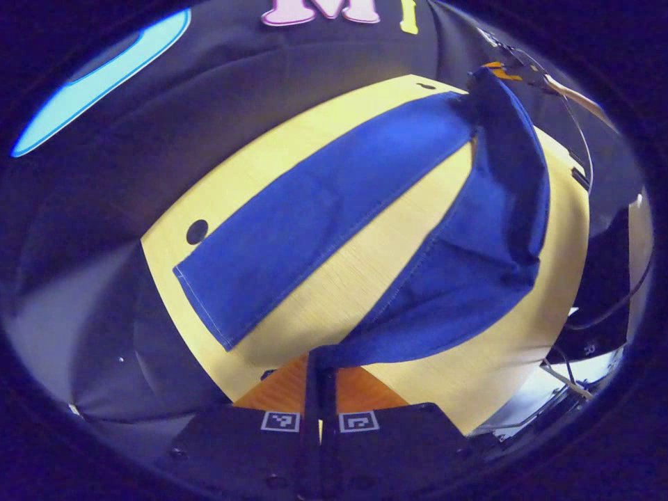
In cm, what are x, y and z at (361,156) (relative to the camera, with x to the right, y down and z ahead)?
(5.5, -20.6, 39.2)

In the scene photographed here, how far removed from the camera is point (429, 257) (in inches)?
11.32

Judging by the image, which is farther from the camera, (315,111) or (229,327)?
(315,111)

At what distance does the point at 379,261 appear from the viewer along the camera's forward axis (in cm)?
30.0

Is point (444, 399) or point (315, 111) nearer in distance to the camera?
point (444, 399)

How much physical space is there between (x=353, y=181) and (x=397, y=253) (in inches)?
6.27

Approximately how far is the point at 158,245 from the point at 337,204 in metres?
0.398

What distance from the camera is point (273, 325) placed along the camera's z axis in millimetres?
278

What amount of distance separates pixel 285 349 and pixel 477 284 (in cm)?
27.5

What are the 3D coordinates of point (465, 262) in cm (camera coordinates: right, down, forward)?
(18.7, 1.9, 27.6)

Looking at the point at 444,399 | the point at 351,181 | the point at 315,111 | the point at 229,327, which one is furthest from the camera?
the point at 315,111

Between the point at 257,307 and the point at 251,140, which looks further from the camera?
the point at 251,140

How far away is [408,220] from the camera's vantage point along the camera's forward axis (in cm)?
32.2

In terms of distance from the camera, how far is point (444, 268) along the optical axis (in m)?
0.277

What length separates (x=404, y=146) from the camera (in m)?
0.398

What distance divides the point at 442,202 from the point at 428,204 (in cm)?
2.7

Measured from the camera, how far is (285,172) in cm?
39.3

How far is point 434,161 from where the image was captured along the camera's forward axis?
374mm

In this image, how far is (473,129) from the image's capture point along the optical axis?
390mm

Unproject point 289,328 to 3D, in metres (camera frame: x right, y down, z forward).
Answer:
(-0.058, 0.117, 0.274)

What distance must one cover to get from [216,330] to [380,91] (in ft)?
2.751

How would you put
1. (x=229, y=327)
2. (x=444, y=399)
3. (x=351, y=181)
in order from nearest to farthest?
1. (x=444, y=399)
2. (x=229, y=327)
3. (x=351, y=181)

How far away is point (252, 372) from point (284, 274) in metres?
0.168
